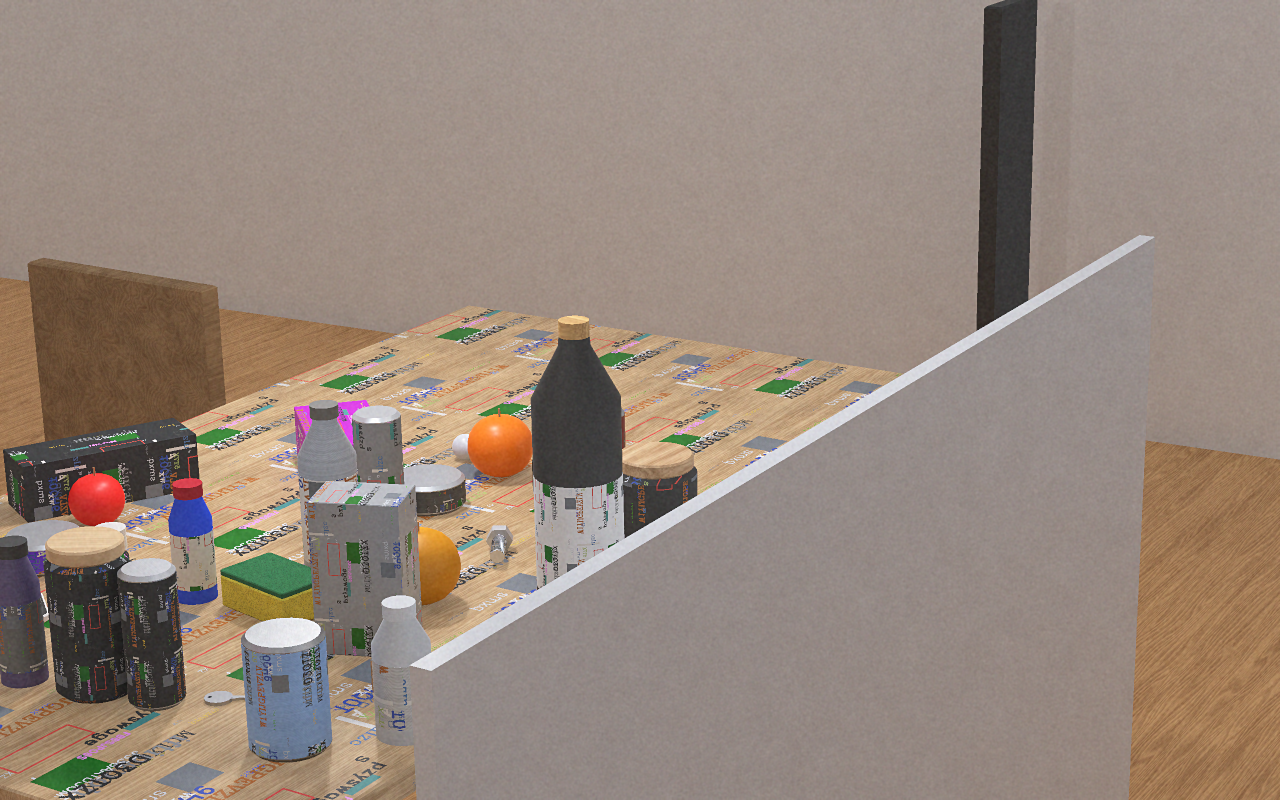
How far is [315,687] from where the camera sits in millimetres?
2129

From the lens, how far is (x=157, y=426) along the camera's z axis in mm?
2831

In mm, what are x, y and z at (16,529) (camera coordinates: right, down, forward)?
(-668, 139, 2607)

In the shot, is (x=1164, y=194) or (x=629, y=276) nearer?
(x=1164, y=194)

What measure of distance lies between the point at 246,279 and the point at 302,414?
363.3 cm

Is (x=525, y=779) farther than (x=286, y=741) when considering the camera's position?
No

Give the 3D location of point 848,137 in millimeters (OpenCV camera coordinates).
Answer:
(469, -591, 5476)

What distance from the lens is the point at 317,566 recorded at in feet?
7.66

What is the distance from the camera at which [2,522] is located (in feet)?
8.95

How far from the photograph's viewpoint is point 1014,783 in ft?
9.31

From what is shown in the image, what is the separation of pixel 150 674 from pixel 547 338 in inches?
48.95

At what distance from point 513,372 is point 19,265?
3.93m

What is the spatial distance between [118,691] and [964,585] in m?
0.91

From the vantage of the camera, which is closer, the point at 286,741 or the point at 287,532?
the point at 286,741

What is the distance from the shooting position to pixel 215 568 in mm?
2499

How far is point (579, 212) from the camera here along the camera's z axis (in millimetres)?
5876

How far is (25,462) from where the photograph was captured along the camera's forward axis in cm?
271.8
